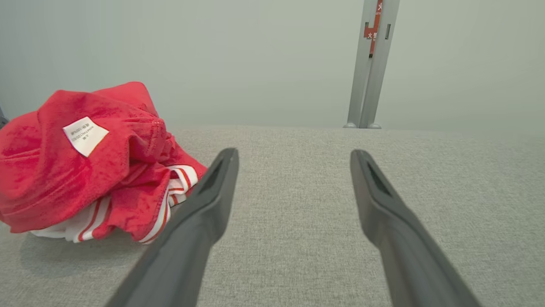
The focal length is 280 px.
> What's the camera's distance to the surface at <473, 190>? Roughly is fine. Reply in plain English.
Its depth is about 31 cm.
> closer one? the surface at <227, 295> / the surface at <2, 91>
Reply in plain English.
The nearer one is the surface at <227, 295>.
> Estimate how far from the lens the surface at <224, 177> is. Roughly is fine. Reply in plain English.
The camera is 9 cm from the surface at <224, 177>.
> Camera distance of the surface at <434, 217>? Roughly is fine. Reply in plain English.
I'd estimate 27 cm.
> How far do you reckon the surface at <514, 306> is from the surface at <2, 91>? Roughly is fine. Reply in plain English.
It comes to 109 cm.
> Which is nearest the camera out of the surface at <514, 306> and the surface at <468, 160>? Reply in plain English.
The surface at <514, 306>, by the look of it.
